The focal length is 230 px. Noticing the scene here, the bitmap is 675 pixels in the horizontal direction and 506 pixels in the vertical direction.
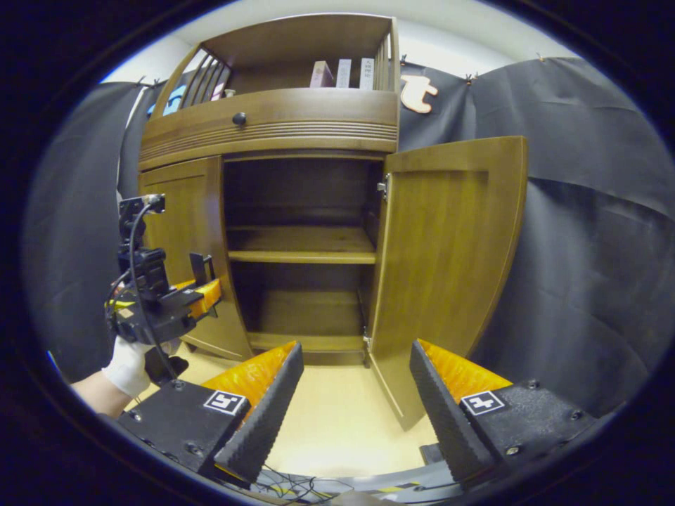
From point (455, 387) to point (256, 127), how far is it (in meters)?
0.452

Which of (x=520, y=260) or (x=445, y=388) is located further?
(x=520, y=260)

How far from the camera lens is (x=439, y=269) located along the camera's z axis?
0.211 meters

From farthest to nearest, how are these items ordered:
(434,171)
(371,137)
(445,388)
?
1. (371,137)
2. (434,171)
3. (445,388)

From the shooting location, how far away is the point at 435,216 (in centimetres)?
21.4

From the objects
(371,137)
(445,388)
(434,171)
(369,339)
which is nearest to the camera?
(445,388)

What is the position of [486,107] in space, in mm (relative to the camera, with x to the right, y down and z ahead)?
(715, -837, 695)

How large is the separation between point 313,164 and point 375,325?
0.561 m

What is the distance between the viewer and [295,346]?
139mm

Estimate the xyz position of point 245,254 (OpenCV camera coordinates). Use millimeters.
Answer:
(-192, 2, 438)

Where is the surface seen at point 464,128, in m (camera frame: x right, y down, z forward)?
(0.631, -0.736, 0.848)

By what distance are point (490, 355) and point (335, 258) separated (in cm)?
100.5

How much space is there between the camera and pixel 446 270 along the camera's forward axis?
7.71 inches

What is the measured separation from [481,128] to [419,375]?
1.243 metres

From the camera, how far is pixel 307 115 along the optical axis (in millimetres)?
319

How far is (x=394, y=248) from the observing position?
0.340m

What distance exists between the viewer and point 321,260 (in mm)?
418

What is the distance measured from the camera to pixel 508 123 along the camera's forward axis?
596 millimetres

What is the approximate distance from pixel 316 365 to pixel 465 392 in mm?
595

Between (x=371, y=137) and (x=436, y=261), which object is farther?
(x=371, y=137)

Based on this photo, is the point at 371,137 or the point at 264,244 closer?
the point at 371,137

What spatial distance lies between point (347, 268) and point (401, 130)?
731 mm

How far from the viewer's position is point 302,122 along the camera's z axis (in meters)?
0.322
